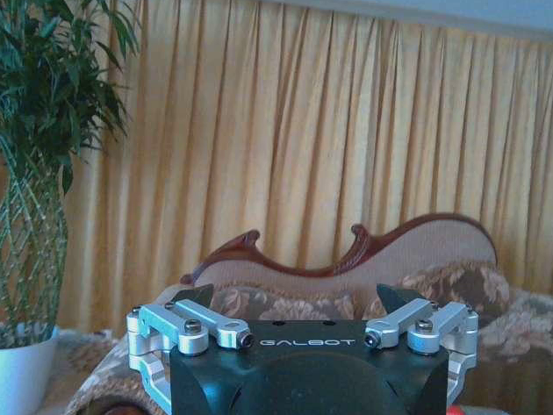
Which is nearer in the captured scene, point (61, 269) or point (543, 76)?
point (61, 269)

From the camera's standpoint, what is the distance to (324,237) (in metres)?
2.364

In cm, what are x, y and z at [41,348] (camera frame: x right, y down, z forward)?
(-107.1, 64.5, 156.3)

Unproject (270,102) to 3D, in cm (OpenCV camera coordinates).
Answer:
(-3.8, -69.8, 229.7)

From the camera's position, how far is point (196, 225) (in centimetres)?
229.7

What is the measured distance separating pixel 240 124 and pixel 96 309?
1.546 metres

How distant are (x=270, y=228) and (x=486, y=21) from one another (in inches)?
75.46

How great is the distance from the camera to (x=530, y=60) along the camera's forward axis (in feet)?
8.172

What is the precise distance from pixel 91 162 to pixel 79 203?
0.906 ft

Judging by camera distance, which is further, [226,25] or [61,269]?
[226,25]

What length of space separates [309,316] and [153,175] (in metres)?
1.380

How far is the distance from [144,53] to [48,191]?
113.3 cm

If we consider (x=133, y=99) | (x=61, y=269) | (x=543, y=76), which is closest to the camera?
(x=61, y=269)

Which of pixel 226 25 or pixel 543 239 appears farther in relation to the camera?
pixel 543 239

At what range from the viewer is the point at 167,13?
2.226 m

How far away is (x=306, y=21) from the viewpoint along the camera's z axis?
7.589ft

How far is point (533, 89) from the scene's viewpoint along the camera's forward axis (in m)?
2.491

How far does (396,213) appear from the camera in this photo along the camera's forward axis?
2.418 metres

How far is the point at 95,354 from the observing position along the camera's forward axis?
2.125 metres

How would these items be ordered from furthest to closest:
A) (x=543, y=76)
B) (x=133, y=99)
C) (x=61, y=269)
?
(x=543, y=76), (x=133, y=99), (x=61, y=269)

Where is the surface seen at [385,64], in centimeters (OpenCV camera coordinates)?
(75.9, -99.5, 239.6)

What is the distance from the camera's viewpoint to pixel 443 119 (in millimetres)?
2448

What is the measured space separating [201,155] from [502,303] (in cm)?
187.4
